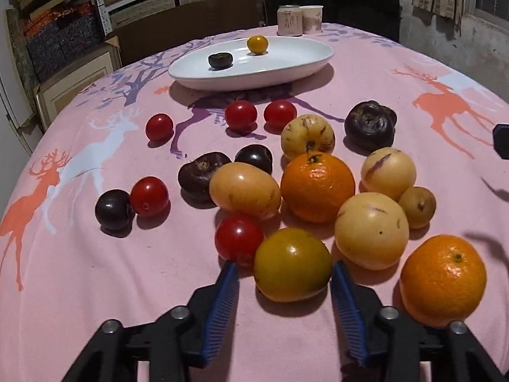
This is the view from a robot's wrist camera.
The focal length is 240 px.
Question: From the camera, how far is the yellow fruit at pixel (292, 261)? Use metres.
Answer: 0.103 metres

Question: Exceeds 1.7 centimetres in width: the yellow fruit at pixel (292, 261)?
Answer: Yes

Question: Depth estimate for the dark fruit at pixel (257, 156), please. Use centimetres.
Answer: 16.6 centimetres

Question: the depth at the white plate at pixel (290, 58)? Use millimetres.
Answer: 364 millimetres

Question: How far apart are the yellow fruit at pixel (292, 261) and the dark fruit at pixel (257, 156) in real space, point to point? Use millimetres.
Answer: 89 millimetres

